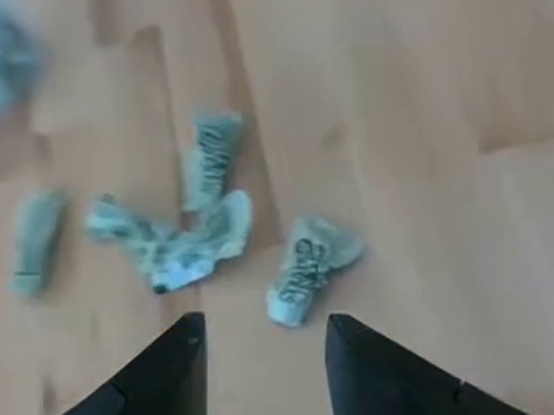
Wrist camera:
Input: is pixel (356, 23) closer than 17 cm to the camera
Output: No
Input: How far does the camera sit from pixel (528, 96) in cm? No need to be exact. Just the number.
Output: 24
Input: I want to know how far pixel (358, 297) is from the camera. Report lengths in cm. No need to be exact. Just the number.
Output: 22
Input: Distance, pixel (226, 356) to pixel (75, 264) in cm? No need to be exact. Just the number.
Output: 10
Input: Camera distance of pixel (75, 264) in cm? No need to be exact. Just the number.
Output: 26
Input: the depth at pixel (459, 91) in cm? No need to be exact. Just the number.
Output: 25
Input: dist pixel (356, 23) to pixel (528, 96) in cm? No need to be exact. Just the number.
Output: 9
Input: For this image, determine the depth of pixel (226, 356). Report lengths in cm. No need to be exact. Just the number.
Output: 22
